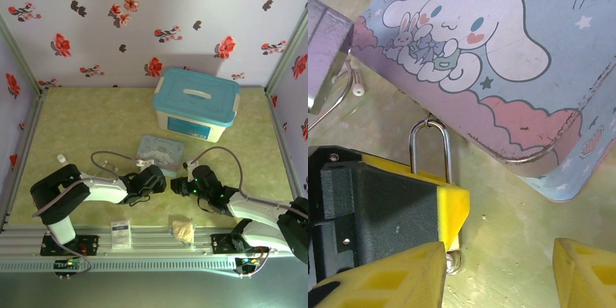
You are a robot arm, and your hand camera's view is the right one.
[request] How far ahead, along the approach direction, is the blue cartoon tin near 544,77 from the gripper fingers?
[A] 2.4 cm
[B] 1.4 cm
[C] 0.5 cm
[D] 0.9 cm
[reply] [A] 2.4 cm
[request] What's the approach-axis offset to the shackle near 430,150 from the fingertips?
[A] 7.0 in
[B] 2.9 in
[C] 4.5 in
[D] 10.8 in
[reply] [C] 4.5 in
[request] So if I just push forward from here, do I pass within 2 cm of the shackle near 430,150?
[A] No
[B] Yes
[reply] [A] No
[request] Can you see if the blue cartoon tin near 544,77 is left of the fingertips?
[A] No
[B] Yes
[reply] [A] No
